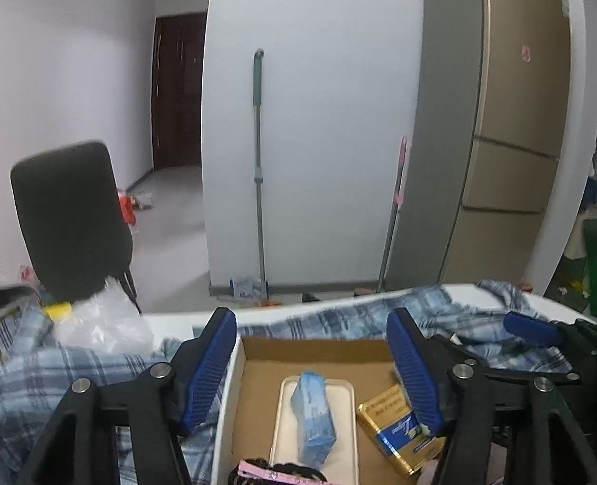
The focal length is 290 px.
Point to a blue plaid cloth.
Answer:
(74, 372)

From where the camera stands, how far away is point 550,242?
1.139 metres

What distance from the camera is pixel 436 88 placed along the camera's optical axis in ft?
3.172

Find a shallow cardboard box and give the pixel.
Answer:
[312, 351]

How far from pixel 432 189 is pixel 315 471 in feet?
3.666

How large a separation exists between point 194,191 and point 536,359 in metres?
3.149

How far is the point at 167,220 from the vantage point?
7.702 ft

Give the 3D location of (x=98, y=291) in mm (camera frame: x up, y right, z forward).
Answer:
(-177, -721, 866)

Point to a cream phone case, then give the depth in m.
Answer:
[341,463], 0.193 m

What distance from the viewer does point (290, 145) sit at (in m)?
1.191

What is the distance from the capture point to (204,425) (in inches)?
8.63

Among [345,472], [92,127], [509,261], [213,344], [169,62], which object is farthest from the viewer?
[169,62]

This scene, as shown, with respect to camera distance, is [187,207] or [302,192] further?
[187,207]

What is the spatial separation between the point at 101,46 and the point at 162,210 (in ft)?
5.635

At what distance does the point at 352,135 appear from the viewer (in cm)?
119.9

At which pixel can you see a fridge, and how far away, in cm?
(503, 115), 72.4 cm

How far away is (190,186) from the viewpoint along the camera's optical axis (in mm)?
3101

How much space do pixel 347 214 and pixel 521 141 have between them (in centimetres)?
84.6

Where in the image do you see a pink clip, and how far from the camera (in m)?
[293,479], 0.165 m

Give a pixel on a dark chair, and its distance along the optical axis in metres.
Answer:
(69,220), 0.675 metres

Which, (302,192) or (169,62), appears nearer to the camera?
(302,192)

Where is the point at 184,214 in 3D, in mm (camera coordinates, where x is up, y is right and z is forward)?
(244, -1013, 2452)

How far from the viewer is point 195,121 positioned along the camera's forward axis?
3395mm
